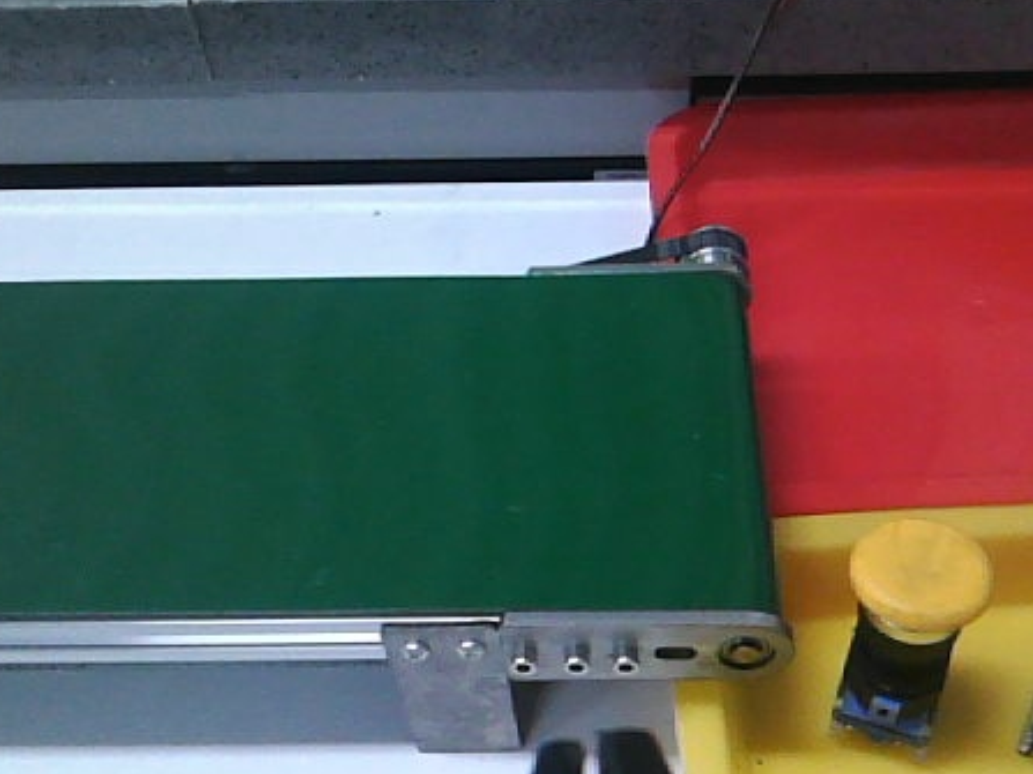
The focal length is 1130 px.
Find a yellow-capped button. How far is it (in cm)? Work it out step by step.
Pixel: (920, 576)
Endpoints: (851, 566), (989, 586)
Apparent size = sqrt((989 - 851)^2 + (586 - 566)^2) = 139 px
Physical size: about 3.6 cm
Depth = focal length * physical size / apparent size = 1130 * 3.6 / 139 = 29.3 cm
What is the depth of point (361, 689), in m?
0.382
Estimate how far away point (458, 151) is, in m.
0.566
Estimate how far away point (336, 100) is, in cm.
54.3
